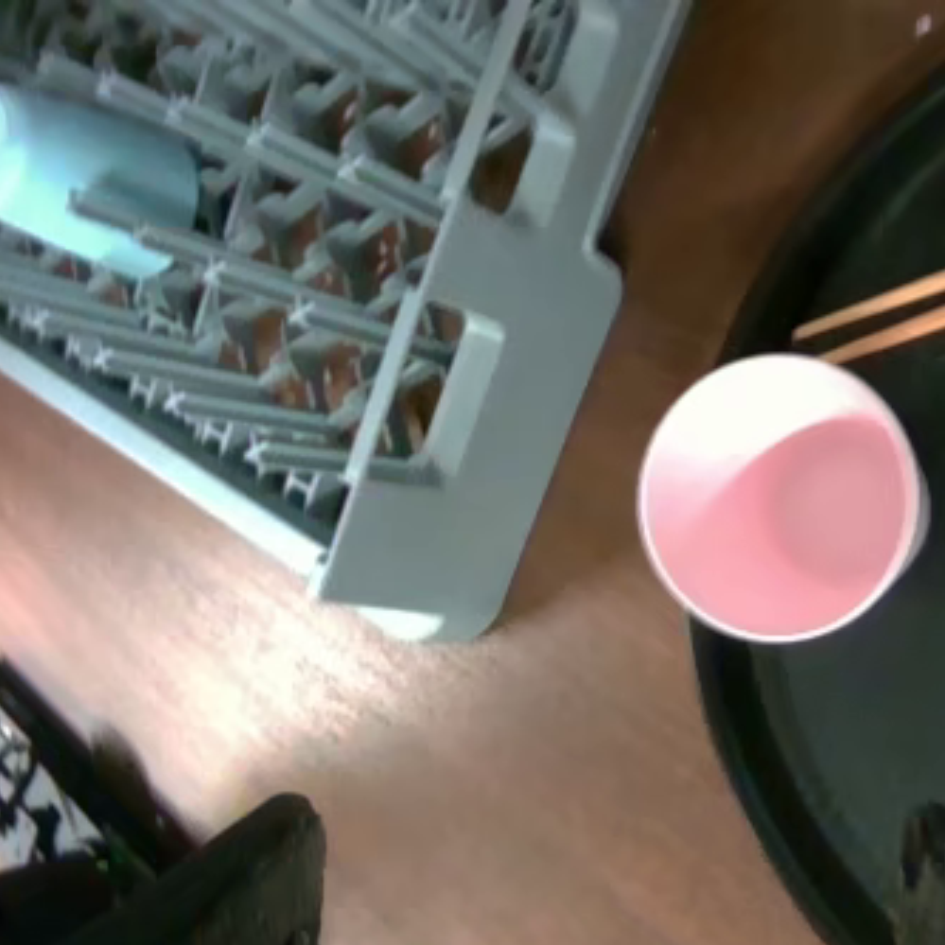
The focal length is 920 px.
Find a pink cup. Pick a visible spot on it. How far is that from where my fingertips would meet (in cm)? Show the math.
Where the fingertips would meet: pixel (600, 846), depth ~ 9.5 cm
Pink cup: pixel (784, 486), depth ~ 28.4 cm
Forward = object depth - fingertip depth = 28.4 - 9.5 = 18.9 cm
Right of the fingertips ~ 5.6 cm
Down from the fingertips ~ -4.1 cm
Total distance = sqrt(forward**2 + right**2 + down**2) = sqrt(18.9**2 + 5.6**2 + (-4.1)**2) = 20.1 cm
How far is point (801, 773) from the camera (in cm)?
33.0
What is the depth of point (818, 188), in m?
0.32
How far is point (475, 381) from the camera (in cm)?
33.4
